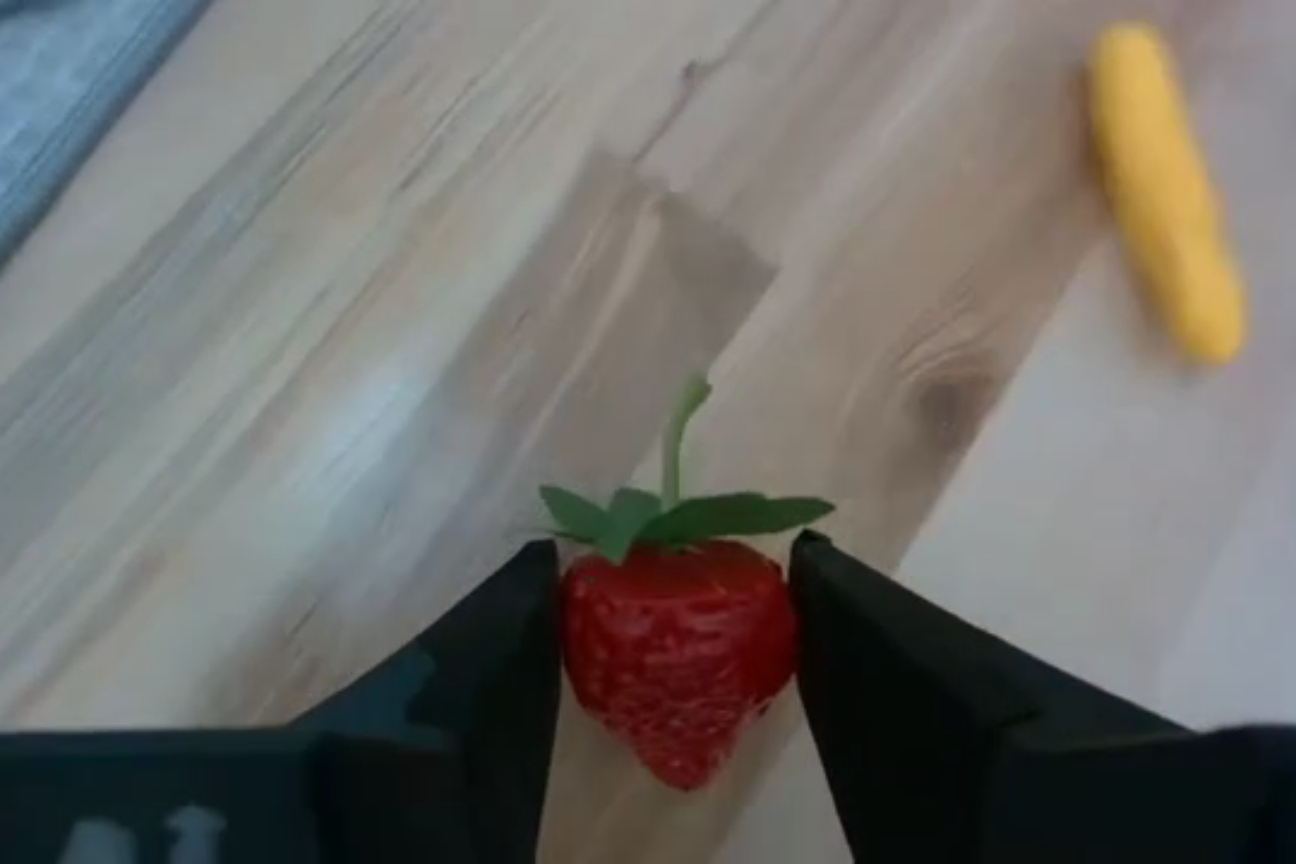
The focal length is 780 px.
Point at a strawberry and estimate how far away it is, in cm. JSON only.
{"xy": [675, 598], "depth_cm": 9.4}
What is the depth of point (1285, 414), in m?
0.14
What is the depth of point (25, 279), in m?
0.13
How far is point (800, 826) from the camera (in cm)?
11.9
